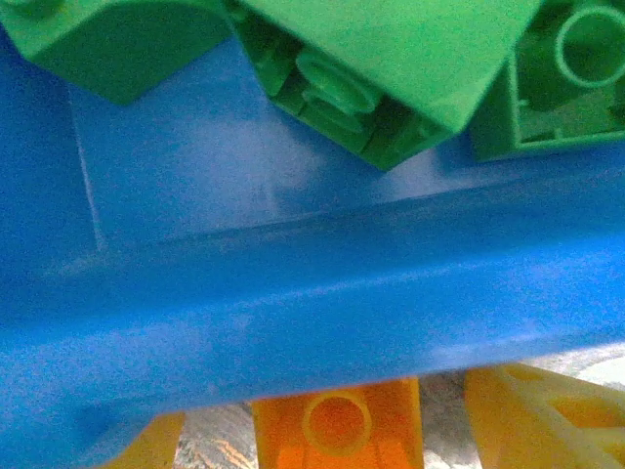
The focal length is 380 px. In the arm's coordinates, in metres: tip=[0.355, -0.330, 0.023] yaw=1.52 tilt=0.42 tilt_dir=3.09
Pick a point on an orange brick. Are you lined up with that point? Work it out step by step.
Orange brick: at (337, 425)
Spot straight below the gripper: (322, 379)
Offset right in the picture ≈ 0.003 m
Offset up in the picture ≈ -0.002 m
Picture right, in the arm's axes = (cos(yaw), sin(yaw)) = (cos(1.52), sin(1.52)) = (0.051, 0.999)
Picture up, in the arm's axes = (-sin(yaw), cos(yaw)) = (-0.999, 0.051)
Move = offset right × picture right + offset up × picture up = 0.003 × (0.051, 0.999) + (-0.002) × (-0.999, 0.051) = (0.002, 0.003) m
Target = tip + move = (0.355, -0.330) + (0.002, 0.003) = (0.357, -0.327) m
Distance to move = √(0.002² + 0.003²) = 0.004 m
Lined up (within 0.02 m)? 0.004 < 0.02, so yes
